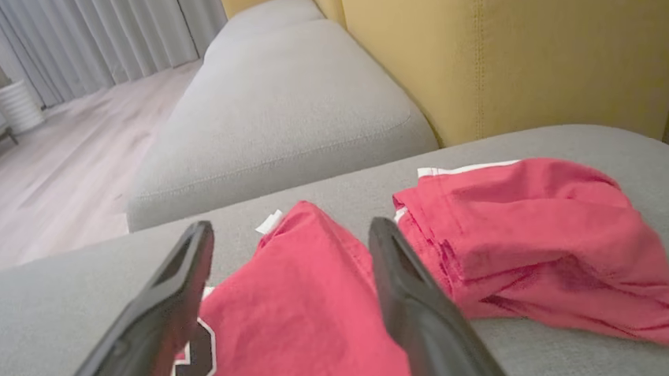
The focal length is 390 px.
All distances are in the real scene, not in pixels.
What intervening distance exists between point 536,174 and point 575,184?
28 millimetres

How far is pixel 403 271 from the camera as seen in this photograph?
91 mm

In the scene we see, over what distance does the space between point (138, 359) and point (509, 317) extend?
0.811 ft

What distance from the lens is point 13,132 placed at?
2751 mm

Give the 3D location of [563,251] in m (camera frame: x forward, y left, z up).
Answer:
(0.228, -0.126, -0.035)

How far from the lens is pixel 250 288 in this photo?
0.28 m

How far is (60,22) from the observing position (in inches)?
125.37

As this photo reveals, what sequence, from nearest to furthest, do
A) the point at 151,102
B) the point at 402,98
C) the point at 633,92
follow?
the point at 633,92 → the point at 402,98 → the point at 151,102

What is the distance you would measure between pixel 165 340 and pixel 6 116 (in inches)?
138.08

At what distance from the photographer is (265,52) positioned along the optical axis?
1.17 meters

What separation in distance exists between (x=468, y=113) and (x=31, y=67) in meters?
4.18

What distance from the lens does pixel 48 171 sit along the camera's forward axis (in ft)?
6.22

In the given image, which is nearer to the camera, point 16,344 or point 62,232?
point 16,344

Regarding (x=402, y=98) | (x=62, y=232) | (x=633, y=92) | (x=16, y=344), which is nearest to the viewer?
(x=16, y=344)

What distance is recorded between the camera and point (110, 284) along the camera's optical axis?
365 mm

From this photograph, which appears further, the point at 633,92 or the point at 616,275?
the point at 633,92

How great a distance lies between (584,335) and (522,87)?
1.285 ft

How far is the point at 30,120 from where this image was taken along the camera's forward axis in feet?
9.29

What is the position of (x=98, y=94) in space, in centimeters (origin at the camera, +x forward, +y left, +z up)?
(340.3, 219.9, 87.6)

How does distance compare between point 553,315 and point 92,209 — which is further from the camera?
point 92,209

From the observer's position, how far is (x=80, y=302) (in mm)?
349

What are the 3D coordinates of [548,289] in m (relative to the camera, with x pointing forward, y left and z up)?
(0.237, -0.123, -0.059)

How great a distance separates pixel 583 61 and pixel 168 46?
11.964ft
